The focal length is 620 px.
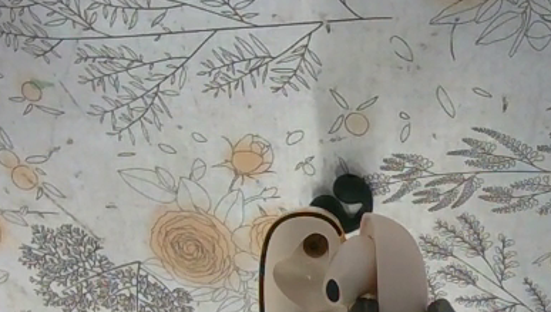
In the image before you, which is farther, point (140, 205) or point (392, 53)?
point (140, 205)

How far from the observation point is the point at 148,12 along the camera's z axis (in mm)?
246

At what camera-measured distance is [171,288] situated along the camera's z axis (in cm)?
29.9

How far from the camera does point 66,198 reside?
0.294m

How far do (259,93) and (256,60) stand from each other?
0.041 ft

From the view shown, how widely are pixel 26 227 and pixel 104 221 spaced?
0.133ft

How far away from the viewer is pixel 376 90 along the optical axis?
230 mm

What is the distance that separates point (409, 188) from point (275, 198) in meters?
0.057

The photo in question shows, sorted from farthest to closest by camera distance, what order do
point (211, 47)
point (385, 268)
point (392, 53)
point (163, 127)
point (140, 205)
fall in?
point (140, 205) > point (163, 127) > point (211, 47) > point (392, 53) > point (385, 268)

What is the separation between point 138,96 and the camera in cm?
26.2

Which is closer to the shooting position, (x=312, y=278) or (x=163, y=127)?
(x=312, y=278)

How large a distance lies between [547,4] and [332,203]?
0.108 m

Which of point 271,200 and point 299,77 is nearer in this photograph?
point 299,77

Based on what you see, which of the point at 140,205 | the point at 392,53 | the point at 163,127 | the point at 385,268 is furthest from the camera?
the point at 140,205

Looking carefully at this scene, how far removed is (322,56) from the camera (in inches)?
9.11

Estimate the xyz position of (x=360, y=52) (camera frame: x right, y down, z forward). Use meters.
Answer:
(0.031, -0.037, 0.226)

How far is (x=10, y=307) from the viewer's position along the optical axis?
1.096ft

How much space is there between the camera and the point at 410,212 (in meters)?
0.245

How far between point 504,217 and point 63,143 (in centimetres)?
18.5

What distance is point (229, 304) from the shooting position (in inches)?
11.53

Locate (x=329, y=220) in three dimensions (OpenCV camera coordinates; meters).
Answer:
(0.014, 0.016, 0.155)

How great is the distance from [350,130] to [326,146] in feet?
0.040

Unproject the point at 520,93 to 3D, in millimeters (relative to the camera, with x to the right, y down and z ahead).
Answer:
(87, -23, 213)
